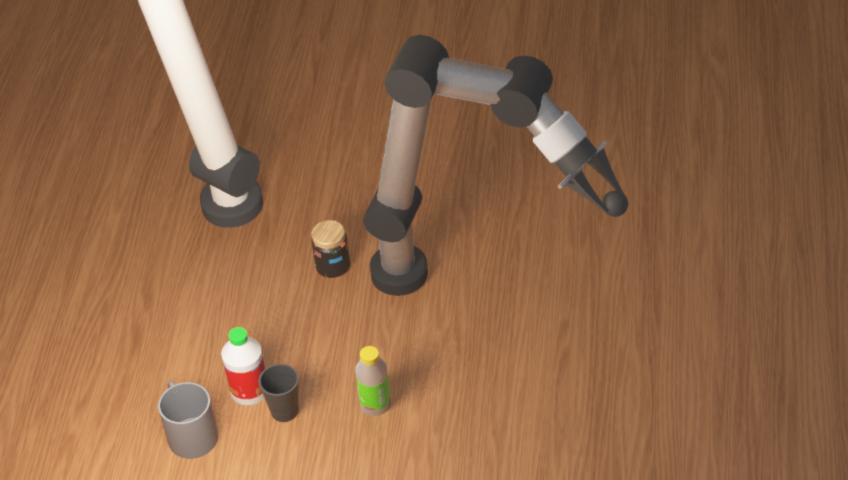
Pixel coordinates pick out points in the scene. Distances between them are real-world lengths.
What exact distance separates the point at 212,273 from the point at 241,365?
33.1 centimetres

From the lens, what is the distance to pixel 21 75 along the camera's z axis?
136.89 inches

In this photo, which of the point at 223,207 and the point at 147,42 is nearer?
the point at 223,207

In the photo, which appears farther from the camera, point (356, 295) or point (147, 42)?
point (147, 42)

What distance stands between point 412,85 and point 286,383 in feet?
1.866

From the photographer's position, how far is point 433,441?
279.4 cm

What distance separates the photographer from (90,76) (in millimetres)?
3463

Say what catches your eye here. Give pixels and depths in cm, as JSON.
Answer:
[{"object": "ball", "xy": [615, 203], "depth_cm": 269.8}, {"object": "jar", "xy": [330, 249], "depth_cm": 299.4}]

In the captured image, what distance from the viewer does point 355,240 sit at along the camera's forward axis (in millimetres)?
3111

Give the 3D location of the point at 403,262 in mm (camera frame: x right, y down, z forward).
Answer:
(-36, 40, 2979)

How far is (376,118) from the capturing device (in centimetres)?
333.0

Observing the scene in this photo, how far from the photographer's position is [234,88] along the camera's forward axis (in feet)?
11.199

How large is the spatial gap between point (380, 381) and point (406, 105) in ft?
1.516

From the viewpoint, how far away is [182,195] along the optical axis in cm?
321.5

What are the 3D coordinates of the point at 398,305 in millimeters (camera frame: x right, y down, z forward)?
(-45, 116, 2999)

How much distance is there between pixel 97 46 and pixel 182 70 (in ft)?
2.446

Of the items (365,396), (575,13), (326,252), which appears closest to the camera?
(365,396)

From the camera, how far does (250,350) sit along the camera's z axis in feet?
9.162
